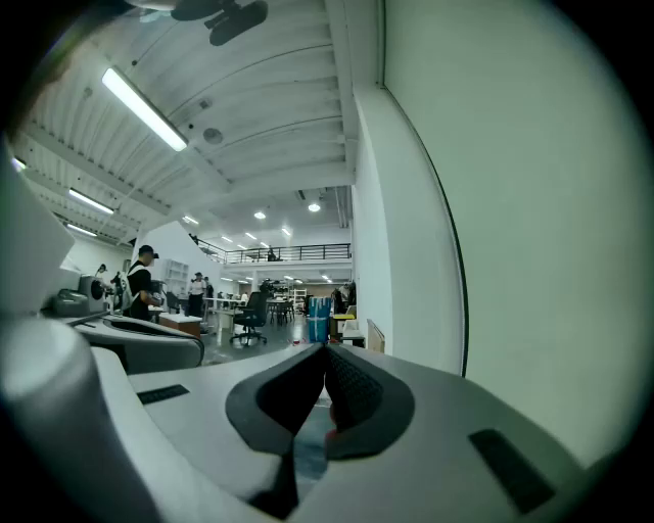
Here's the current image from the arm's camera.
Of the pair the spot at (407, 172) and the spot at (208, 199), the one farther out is the spot at (208, 199).
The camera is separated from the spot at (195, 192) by 2.07 metres.
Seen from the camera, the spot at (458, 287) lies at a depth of 0.39 metres.
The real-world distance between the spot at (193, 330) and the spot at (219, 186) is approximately 2.17 metres.
